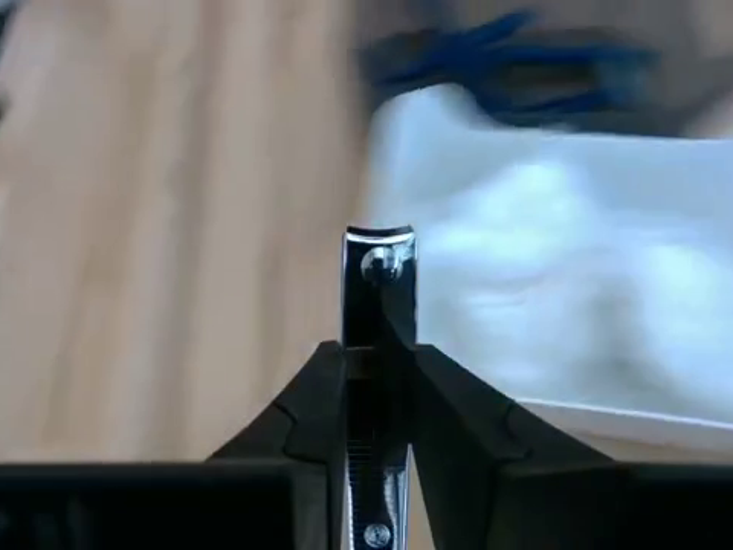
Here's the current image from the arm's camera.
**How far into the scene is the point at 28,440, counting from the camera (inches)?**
9.1 in

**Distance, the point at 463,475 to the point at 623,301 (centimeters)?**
21.0 cm

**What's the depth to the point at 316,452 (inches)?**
2.3 in

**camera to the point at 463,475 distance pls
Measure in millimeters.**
69 mm

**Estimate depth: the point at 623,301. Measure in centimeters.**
24.7 cm

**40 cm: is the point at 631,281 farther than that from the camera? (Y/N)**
N

